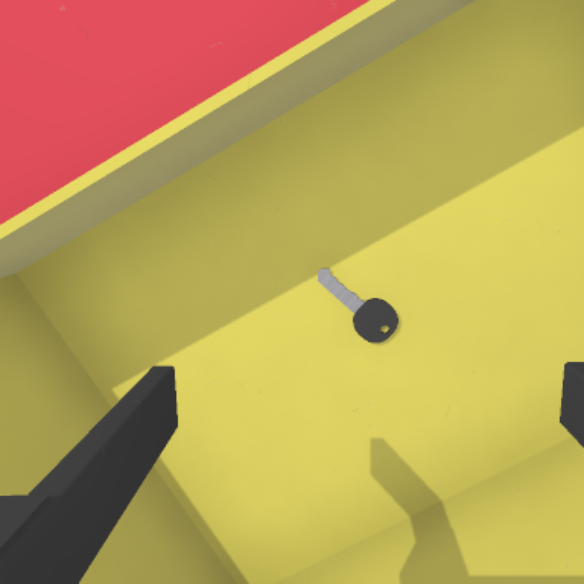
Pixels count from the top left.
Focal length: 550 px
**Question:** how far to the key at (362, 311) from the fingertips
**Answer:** 105 mm.

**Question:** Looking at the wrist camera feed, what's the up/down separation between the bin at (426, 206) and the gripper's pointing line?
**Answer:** Up: 47 mm.

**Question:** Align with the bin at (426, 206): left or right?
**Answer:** Right.

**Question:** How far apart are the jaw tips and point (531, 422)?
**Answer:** 150 mm.

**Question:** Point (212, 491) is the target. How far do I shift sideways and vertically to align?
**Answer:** Left: 72 mm, down: 96 mm.

